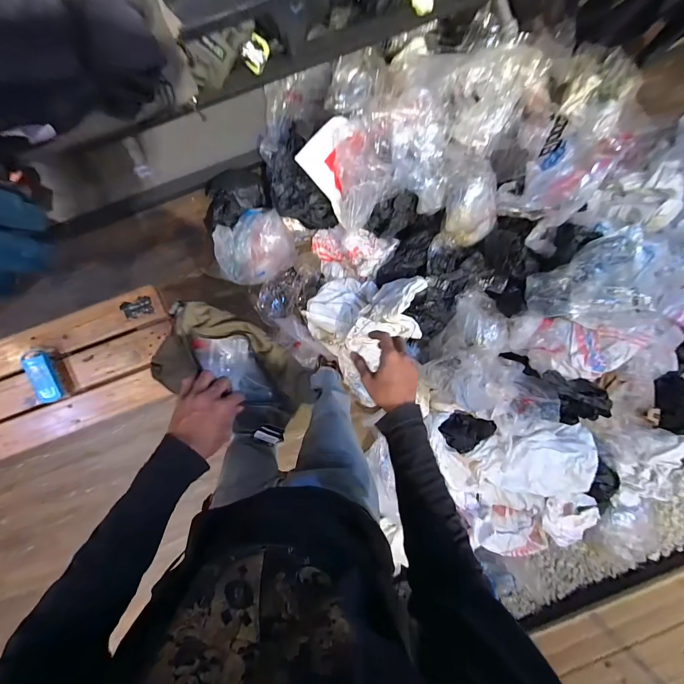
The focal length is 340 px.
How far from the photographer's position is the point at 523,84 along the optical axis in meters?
1.00

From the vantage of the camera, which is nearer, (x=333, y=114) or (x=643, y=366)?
(x=333, y=114)

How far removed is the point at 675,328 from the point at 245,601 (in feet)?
5.00

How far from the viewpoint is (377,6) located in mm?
777

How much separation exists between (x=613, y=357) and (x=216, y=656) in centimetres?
140.7

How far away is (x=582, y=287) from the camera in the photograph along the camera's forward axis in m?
1.02

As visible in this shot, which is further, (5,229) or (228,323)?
(5,229)

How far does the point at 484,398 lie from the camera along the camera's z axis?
3.613ft

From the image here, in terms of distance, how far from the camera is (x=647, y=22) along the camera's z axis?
2.640 feet

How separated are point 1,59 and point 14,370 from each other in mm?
693

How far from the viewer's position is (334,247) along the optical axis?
1.25m

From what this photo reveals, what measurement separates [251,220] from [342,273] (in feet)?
1.15

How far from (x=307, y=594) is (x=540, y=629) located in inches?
66.81

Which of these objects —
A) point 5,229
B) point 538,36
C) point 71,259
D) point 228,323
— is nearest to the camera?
point 228,323

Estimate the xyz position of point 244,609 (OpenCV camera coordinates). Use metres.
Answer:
(-0.095, 0.260, 0.327)

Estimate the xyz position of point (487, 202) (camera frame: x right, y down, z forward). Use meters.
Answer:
(0.433, -0.414, 1.000)

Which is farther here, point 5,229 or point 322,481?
point 5,229

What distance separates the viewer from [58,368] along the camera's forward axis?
0.80m

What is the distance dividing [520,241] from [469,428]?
0.64 m

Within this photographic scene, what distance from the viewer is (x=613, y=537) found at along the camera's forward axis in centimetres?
131.9

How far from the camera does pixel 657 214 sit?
1.17 meters

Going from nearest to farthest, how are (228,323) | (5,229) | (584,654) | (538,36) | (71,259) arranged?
(228,323), (5,229), (538,36), (71,259), (584,654)

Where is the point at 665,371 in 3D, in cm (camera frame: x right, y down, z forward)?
(120.6, 10.8, 125.4)
